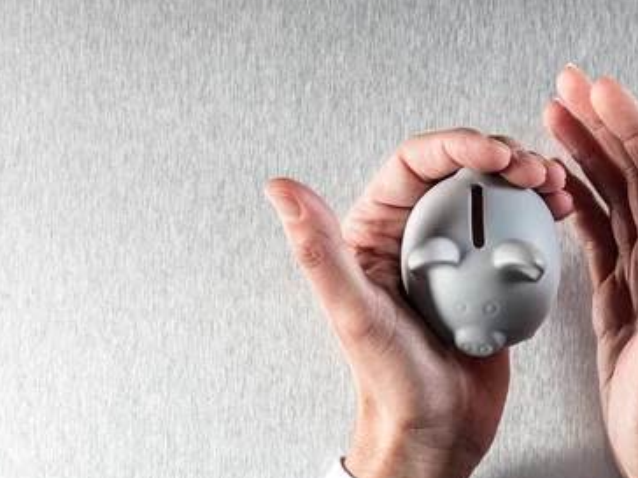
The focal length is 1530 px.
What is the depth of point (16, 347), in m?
0.741
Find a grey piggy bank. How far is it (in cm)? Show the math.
Pixel: (481, 261)
Opposite edges: (467, 168), (493, 352)
Apparent span = √((493 − 467)² + (352 − 168)²) = 186 px
True span ≈ 7.7 cm
Depth = focal length × true span ÷ apparent span = 1530 × 7.7 ÷ 186 = 63.3 cm
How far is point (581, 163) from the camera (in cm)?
71.5
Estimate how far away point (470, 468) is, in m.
0.715
